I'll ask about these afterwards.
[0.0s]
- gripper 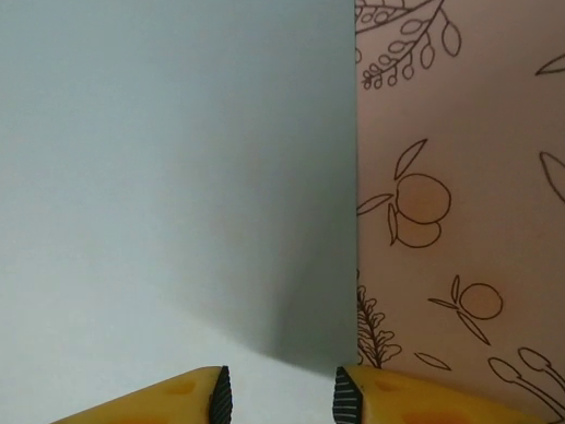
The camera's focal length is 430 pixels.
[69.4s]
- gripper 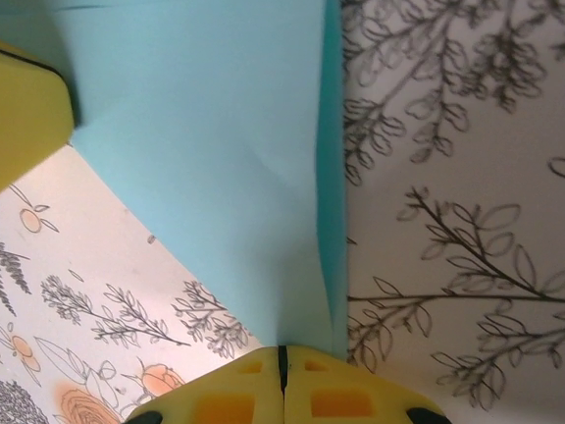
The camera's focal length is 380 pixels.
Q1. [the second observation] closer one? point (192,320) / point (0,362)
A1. point (192,320)

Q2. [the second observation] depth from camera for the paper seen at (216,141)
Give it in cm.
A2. about 7.7 cm

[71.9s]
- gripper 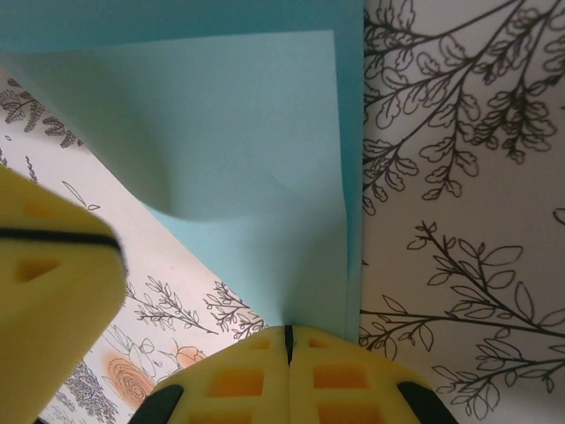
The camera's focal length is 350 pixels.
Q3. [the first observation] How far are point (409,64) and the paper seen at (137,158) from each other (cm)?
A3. about 6.7 cm

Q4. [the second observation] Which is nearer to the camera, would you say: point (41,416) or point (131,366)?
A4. point (131,366)

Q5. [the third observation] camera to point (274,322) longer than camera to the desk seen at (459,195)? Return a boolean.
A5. true

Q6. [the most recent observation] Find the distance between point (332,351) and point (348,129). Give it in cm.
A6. about 4.7 cm

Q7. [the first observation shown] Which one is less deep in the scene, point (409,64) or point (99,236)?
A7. point (409,64)

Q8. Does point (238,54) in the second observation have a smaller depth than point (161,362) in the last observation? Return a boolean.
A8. true

